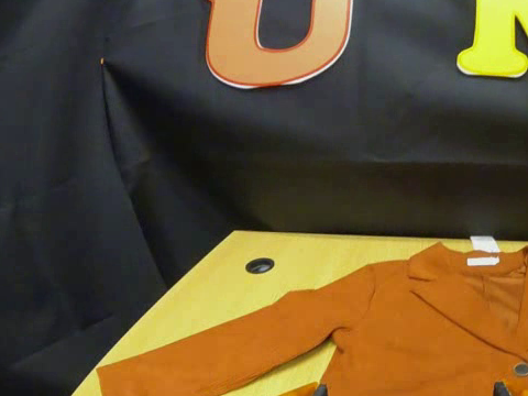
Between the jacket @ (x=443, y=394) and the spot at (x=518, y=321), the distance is 163 mm.
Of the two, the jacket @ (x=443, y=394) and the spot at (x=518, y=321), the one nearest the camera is the jacket @ (x=443, y=394).
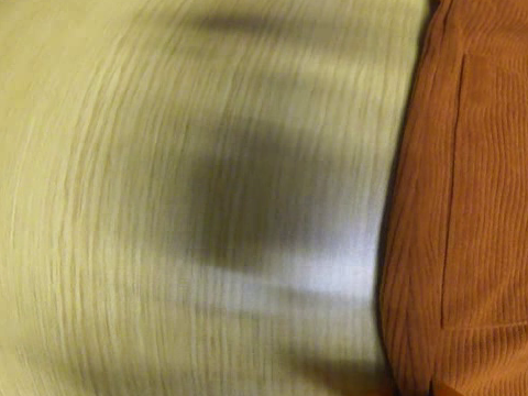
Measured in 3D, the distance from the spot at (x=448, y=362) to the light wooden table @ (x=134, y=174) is 155 mm.
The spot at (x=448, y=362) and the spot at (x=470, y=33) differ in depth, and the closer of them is the spot at (x=448, y=362).
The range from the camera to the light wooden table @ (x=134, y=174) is 138 mm.
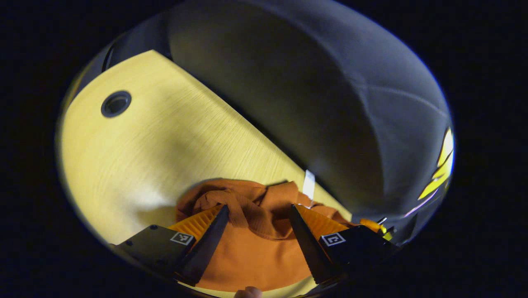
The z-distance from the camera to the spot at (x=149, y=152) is 137 mm.
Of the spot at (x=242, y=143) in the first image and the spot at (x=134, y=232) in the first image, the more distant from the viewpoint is the spot at (x=134, y=232) in the first image.
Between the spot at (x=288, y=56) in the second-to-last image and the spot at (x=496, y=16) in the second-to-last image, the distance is 116 mm.
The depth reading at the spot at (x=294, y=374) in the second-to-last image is 129 mm.
